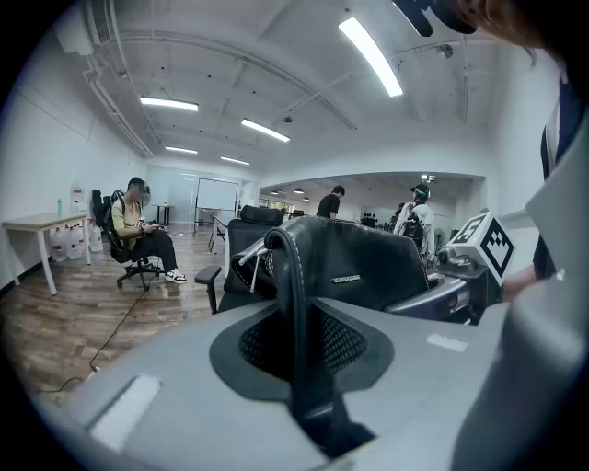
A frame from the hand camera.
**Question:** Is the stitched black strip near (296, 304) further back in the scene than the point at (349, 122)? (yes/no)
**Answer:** No

